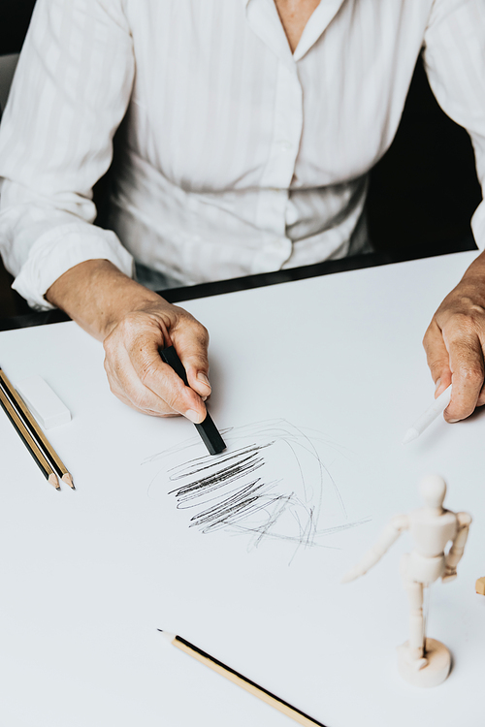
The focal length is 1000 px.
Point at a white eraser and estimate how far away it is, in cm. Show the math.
Pixel: (43, 402)
Edges: (23, 379), (62, 424)
Size in pixels = √((62 - 23)² + (424 - 379)²) = 60 px
Actual size ≈ 5.1 cm
Distance from the camera = focal length × actual size / size in pixels = 1000 × 5.1 / 60 = 85.0 cm
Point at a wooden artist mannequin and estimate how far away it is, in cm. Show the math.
Pixel: (422, 574)
Edges: (416, 684), (430, 475)
Size in pixels = √((430 - 416)² + (684 - 475)²) = 209 px
Actual size ≈ 12.0 cm
Distance from the camera = focal length × actual size / size in pixels = 1000 × 12.0 / 209 = 57.4 cm
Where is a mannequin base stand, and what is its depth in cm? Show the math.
Pixel: (429, 669)
Edges: (398, 668), (450, 661)
Size in pixels = √((450 - 398)² + (668 - 661)²) = 52 px
Actual size ≈ 3.3 cm
Distance from the camera = focal length × actual size / size in pixels = 1000 × 3.3 / 52 = 63.5 cm
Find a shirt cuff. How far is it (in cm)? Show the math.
Pixel: (66, 258)
Edges: (12, 285), (115, 237)
Size in pixels = √((115 - 12)² + (285 - 237)²) = 114 px
Actual size ≈ 11.8 cm
Distance from the camera = focal length × actual size / size in pixels = 1000 × 11.8 / 114 = 103.5 cm
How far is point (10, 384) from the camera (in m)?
0.90
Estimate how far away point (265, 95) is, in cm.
109.1
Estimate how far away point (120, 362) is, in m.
0.85
